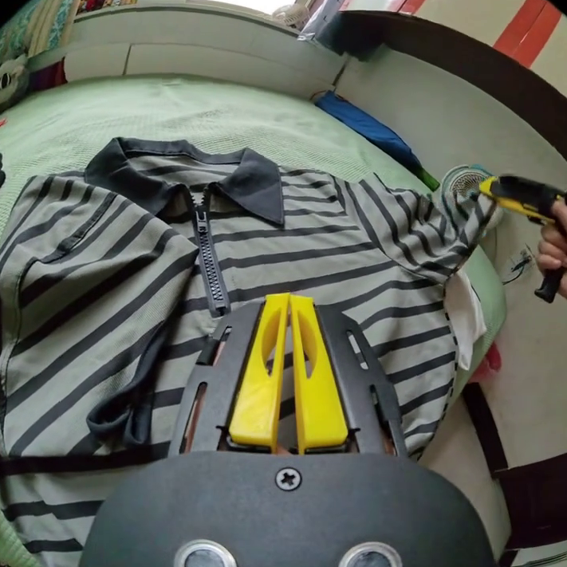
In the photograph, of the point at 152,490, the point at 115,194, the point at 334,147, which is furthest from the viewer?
the point at 334,147

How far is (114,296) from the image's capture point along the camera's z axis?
17.7 centimetres

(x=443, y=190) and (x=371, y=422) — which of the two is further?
(x=443, y=190)

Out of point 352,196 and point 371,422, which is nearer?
point 371,422

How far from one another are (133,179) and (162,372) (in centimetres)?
24.8

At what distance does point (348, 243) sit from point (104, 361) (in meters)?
0.315

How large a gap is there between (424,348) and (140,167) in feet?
1.527

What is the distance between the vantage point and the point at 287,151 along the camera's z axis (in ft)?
1.617

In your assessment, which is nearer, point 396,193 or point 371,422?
point 371,422

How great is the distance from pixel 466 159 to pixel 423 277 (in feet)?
3.776

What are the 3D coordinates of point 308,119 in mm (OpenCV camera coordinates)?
(103, -744, 866)

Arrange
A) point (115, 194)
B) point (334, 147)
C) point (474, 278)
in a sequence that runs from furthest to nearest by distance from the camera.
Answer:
point (334, 147)
point (474, 278)
point (115, 194)

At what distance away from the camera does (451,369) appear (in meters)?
0.245

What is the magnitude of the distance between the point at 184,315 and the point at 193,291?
2.7 centimetres

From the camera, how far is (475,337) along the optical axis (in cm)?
34.9

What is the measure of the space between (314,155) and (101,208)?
503 millimetres

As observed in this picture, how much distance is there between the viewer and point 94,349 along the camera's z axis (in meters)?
0.144

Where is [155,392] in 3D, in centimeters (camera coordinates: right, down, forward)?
(-10.4, 8.4, 14.7)

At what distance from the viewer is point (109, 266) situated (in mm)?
175

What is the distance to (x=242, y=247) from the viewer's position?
261mm

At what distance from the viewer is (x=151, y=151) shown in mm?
286

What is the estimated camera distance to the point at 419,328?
0.868 feet

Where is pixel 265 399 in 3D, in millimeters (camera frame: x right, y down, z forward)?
(-6, 39, 69)
